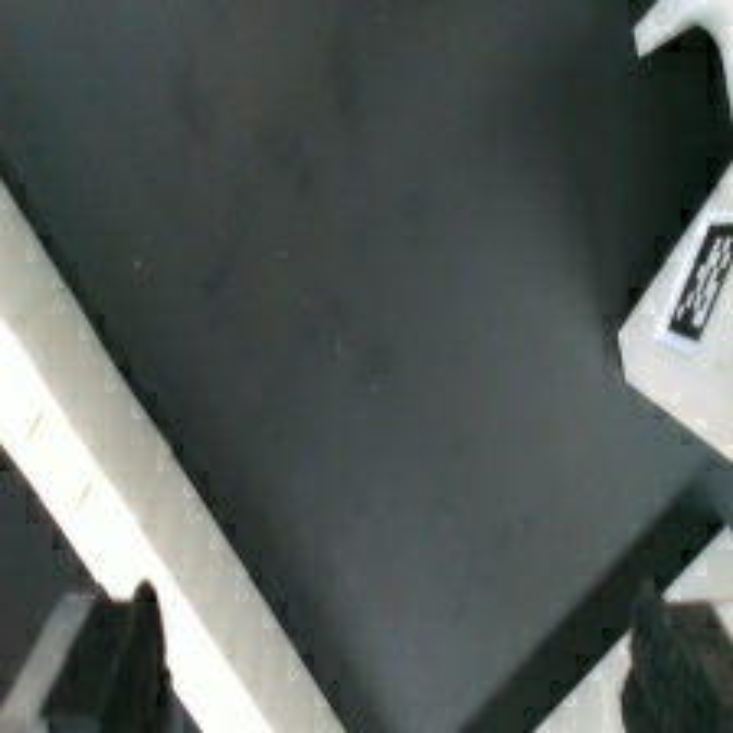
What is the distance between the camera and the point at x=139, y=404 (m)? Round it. around 0.20 meters
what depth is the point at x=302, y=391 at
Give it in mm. around 196 millimeters
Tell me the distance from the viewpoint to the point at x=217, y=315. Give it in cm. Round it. around 19 centimeters
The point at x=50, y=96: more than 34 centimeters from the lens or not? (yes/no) no
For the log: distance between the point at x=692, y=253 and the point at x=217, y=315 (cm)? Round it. around 16 centimeters
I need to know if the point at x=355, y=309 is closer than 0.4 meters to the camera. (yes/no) yes
